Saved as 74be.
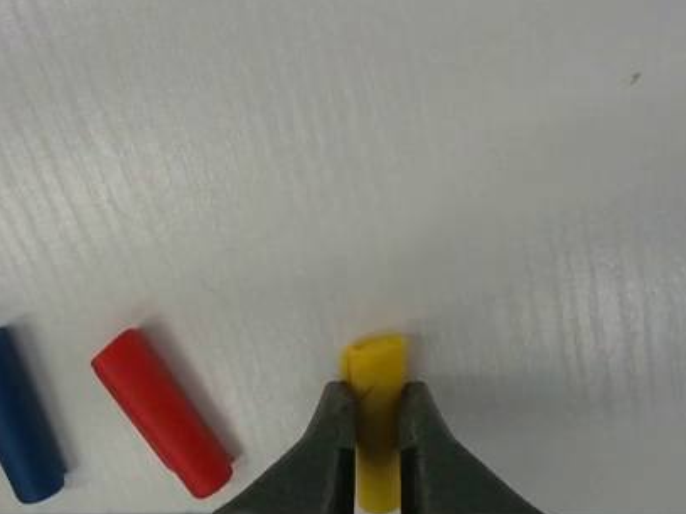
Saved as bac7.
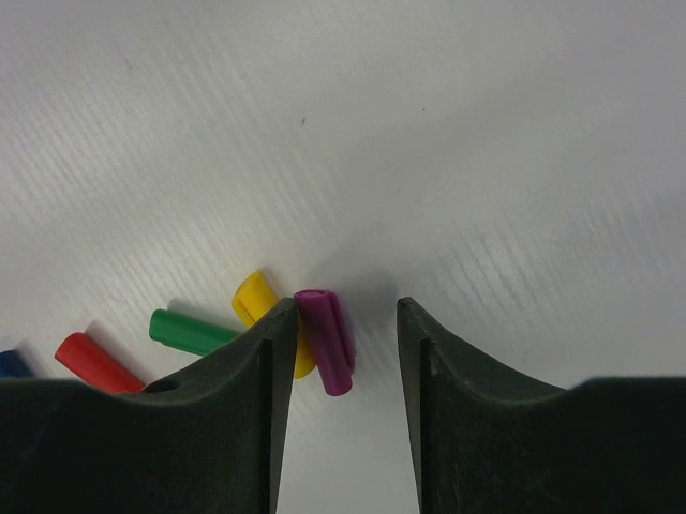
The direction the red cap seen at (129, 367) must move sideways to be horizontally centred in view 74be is right.
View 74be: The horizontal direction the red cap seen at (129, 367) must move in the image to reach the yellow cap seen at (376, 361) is right.
